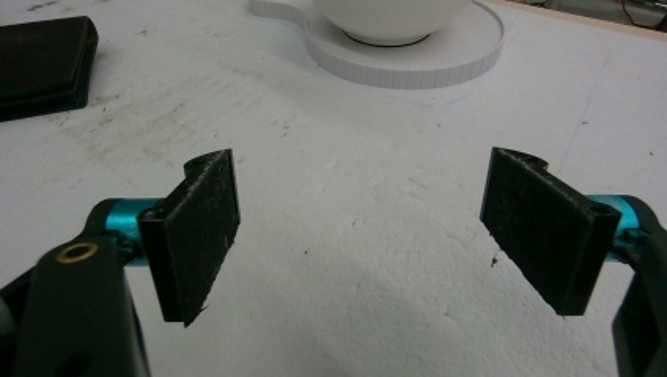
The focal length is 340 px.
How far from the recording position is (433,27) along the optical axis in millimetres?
244

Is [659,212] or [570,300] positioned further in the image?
[659,212]

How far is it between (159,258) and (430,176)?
0.492 ft

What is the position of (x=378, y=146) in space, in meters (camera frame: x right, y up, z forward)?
(0.027, 0.025, 0.207)

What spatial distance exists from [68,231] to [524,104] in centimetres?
28.2

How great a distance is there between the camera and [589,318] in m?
0.14

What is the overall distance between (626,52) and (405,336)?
0.30m

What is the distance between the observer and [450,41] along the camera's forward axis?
266 millimetres

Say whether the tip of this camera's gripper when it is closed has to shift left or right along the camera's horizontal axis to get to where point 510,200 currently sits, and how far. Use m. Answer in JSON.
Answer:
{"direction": "right", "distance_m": 0.041}

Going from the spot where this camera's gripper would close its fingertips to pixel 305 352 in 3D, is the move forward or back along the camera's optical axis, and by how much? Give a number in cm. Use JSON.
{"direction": "forward", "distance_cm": 1.8}

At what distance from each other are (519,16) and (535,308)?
11.76 inches

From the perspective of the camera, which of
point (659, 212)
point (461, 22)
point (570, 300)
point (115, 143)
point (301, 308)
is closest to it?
point (570, 300)

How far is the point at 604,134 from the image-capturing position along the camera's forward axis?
0.21m

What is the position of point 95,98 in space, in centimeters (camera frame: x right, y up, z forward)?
(-17.7, 6.7, 25.3)

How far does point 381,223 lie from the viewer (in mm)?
169

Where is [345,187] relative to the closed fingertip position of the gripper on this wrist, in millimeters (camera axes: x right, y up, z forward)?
(-2, 7, 73)

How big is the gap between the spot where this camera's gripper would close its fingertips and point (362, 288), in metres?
0.05

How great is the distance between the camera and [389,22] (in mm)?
232

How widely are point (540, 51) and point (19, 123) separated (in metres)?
0.40

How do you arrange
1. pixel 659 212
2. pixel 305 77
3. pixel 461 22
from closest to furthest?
pixel 659 212, pixel 305 77, pixel 461 22

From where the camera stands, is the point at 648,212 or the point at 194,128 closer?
the point at 648,212

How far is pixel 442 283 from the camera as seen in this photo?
14.7 cm

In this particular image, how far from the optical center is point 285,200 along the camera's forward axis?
181 millimetres

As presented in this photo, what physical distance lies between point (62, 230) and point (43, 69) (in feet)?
0.50

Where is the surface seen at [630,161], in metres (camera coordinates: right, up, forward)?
(0.168, 0.015, 0.192)

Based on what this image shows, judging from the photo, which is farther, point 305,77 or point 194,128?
point 305,77

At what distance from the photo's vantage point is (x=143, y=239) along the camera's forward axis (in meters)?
0.07
